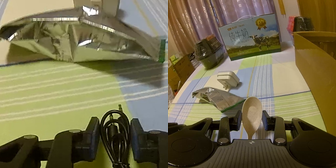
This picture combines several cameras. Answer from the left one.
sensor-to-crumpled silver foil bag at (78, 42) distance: 203 mm
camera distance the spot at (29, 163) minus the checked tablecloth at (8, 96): -123 mm
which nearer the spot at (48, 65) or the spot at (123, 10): the spot at (48, 65)
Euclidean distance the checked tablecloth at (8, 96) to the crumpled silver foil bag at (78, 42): 90 mm
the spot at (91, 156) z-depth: 101 mm
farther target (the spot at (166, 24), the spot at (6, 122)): the spot at (166, 24)
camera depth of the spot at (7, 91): 209 mm
